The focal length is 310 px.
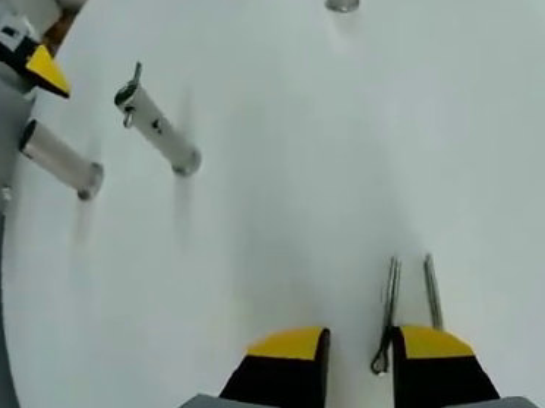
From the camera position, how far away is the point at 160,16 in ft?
0.824

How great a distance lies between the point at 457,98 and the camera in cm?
14.5

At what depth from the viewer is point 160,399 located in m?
0.130

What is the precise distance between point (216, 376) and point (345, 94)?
16.1 centimetres

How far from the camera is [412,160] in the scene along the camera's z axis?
139 mm

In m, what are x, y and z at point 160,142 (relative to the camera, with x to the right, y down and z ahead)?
(-0.056, -0.028, 0.143)

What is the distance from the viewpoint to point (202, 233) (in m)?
0.154

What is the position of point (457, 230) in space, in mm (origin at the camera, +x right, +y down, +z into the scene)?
(82, 13, 122)

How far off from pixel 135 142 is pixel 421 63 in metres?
0.189

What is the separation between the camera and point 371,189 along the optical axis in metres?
0.140

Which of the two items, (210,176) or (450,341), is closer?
(450,341)

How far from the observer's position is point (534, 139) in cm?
12.4

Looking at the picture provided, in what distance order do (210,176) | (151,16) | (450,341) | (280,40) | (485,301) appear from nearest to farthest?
(450,341), (485,301), (210,176), (280,40), (151,16)

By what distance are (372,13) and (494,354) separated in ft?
0.739

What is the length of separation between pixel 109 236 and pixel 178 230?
0.052 metres

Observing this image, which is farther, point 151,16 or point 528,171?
point 151,16

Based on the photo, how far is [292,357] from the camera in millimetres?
91

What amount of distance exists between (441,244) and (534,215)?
0.054 metres

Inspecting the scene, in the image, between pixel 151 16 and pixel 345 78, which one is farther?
pixel 151 16

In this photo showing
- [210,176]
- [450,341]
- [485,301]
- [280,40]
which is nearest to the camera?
[450,341]

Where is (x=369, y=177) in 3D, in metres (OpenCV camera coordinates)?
(0.046, -0.013, 0.142)

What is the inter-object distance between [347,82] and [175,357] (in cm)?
17.4

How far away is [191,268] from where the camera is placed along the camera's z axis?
14.9cm
